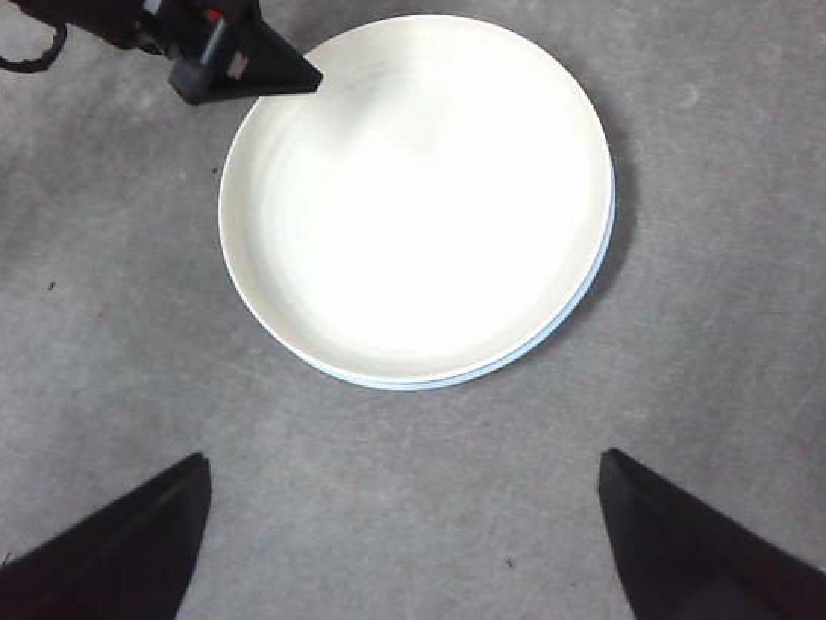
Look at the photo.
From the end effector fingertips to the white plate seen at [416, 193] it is 27.2 centimeters.
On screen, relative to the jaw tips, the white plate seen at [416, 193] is higher.
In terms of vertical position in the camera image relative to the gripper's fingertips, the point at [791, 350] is further up.
